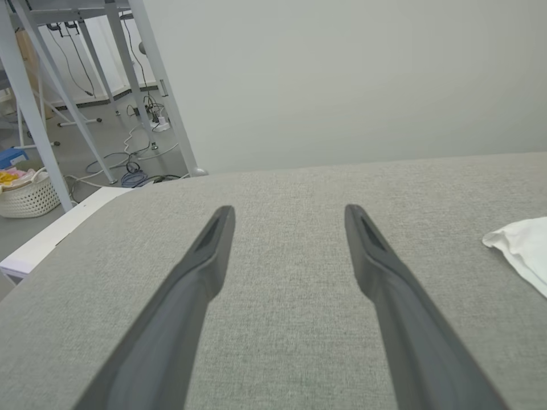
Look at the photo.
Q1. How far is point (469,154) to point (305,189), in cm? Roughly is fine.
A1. Around 45 centimetres, point to point.

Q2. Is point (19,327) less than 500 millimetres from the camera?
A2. Yes

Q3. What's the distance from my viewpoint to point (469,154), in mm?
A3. 566 millimetres.

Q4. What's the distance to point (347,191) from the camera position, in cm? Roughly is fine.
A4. I'd say 31 centimetres.

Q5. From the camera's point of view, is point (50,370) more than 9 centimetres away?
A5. Yes

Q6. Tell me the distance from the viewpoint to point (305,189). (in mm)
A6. Approximately 328 millimetres.

